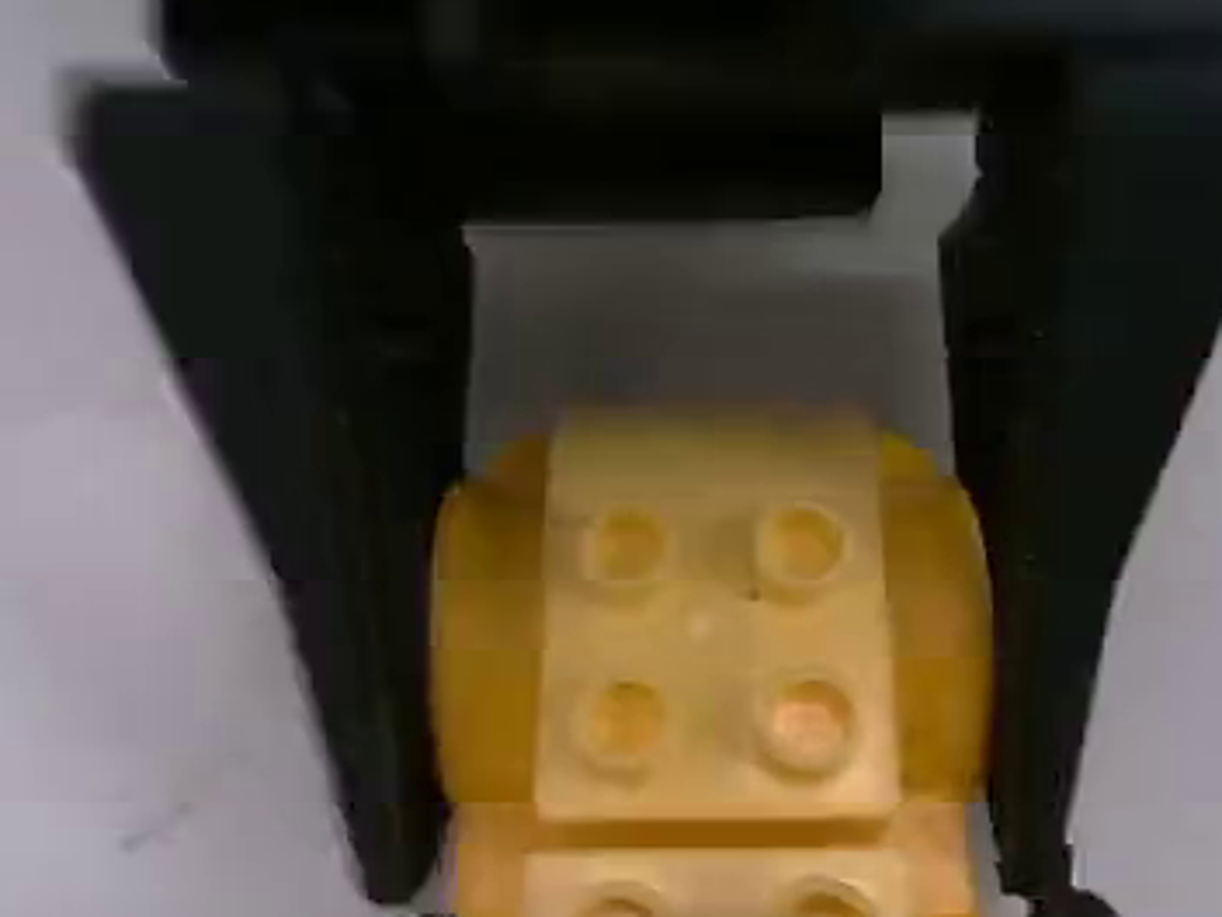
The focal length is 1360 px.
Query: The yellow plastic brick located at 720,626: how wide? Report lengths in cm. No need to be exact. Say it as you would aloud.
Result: Three centimetres
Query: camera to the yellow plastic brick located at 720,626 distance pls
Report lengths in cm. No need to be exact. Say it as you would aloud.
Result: Twelve centimetres
